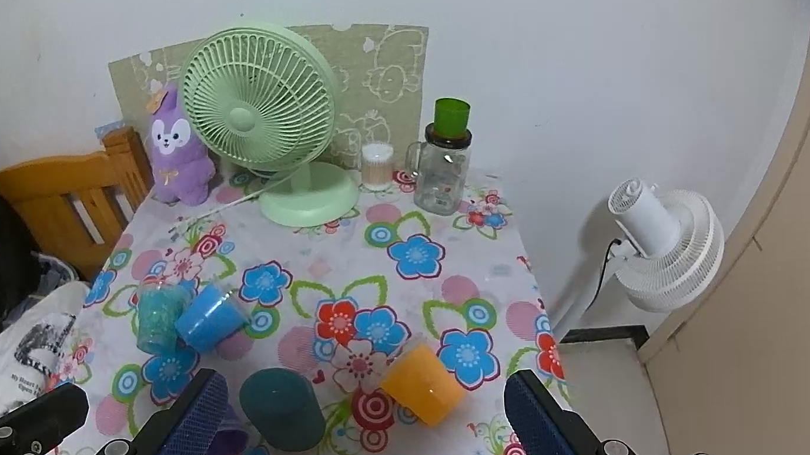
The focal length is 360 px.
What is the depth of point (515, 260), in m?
0.53
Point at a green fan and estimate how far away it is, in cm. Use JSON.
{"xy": [258, 90], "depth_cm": 35.9}
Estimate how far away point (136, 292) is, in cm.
48.3
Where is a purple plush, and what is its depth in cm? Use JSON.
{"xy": [183, 169], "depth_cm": 56.8}
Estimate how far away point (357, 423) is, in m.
0.36
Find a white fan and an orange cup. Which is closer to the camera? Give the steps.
White fan: at (669, 256), depth ≈ 53.4 cm
Orange cup: at (418, 381), depth ≈ 33.8 cm
Compare the depths: 33.8 < 53.4
Closer to the camera: orange cup
